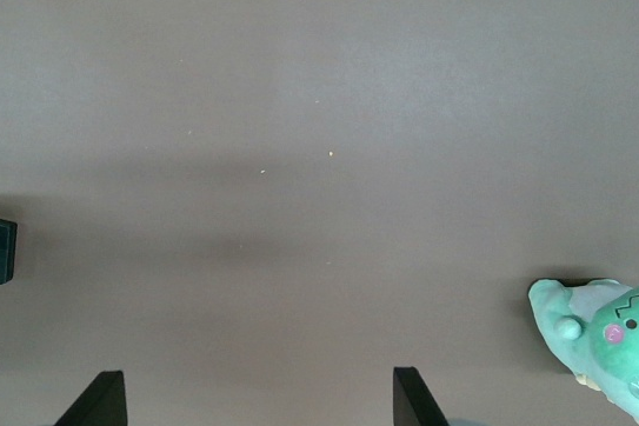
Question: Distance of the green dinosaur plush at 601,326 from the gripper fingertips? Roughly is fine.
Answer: roughly 394 mm

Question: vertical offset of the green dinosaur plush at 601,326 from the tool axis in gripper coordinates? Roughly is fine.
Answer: down by 76 mm

